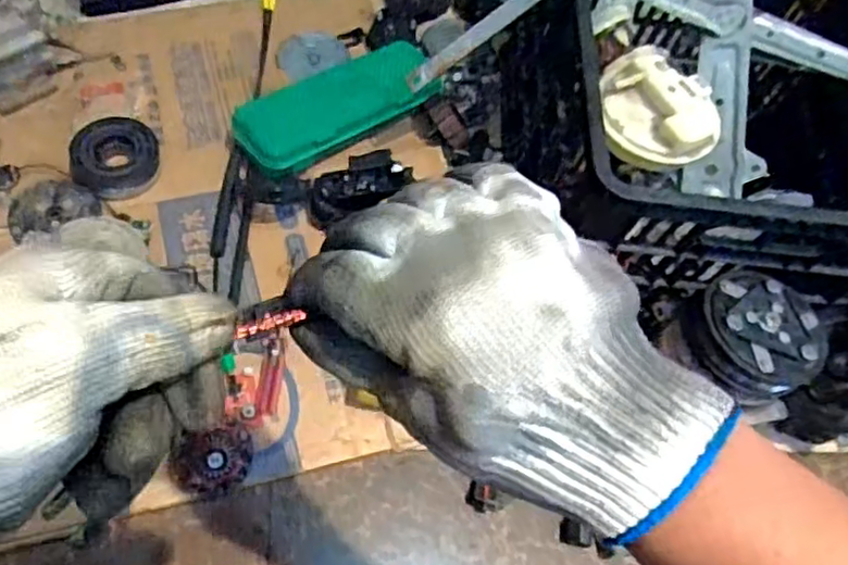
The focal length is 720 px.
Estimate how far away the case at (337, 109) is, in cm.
90.8
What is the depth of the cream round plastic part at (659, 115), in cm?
67.9
